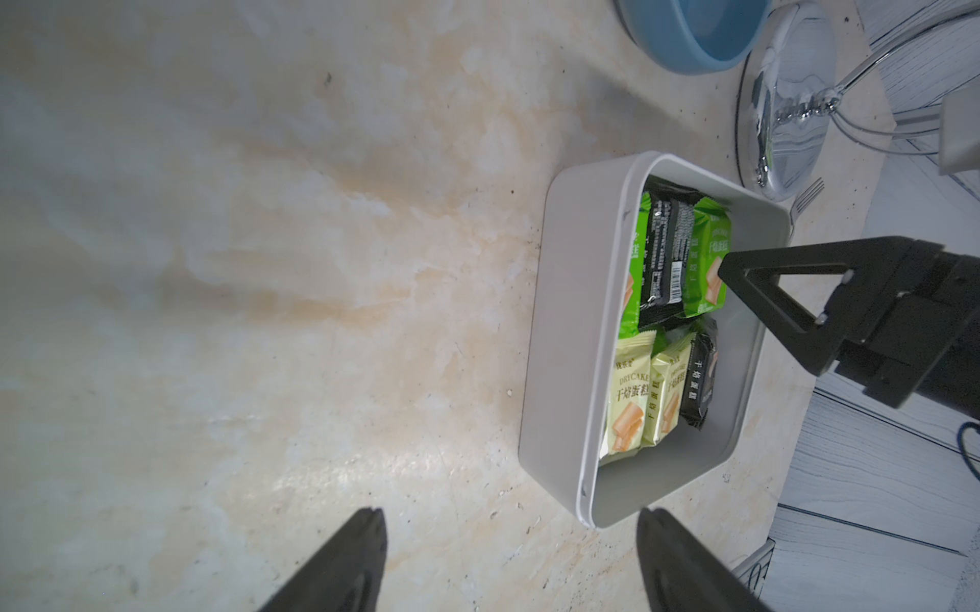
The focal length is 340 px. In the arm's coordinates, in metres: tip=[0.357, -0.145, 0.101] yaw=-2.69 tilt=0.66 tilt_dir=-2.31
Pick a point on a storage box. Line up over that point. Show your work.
Storage box: pixel (593, 194)
Spot straight below the gripper: (392, 394)
Error right in the picture: about 0.093 m
Error up in the picture: about 0.086 m
Picture right, in the arm's axes = (cos(yaw), sin(yaw)) = (cos(-2.69), sin(-2.69)) = (-0.900, -0.436)
Picture up, in the arm's axes = (-sin(yaw), cos(yaw)) = (0.436, -0.900)
Move = error right * picture right + error up * picture up = 0.093 * (-0.900, -0.436) + 0.086 * (0.436, -0.900) = (-0.046, -0.118) m
New position = tip + move = (0.357, -0.145) + (-0.046, -0.118) = (0.311, -0.263) m
Length of the move = sqrt((-0.046)^2 + (-0.118)^2) = 0.127 m
Lined up before the move (within 0.02 m)? 0.127 >= 0.02, so no
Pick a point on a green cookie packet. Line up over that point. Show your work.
Green cookie packet: pixel (634, 328)
Spot straight below the gripper: (392, 394)
Error right in the picture: about 0.133 m
Error up in the picture: about 0.018 m
Picture right, in the arm's axes = (cos(yaw), sin(yaw)) = (cos(-2.69), sin(-2.69)) = (-0.900, -0.436)
Picture up, in the arm's axes = (-sin(yaw), cos(yaw)) = (0.436, -0.900)
Move = error right * picture right + error up * picture up = 0.133 * (-0.900, -0.436) + 0.018 * (0.436, -0.900) = (-0.112, -0.074) m
New position = tip + move = (0.357, -0.145) + (-0.112, -0.074) = (0.245, -0.219) m
Length of the move = sqrt((-0.112)^2 + (-0.074)^2) = 0.134 m
Lined up before the move (within 0.02 m)? 0.134 >= 0.02, so no
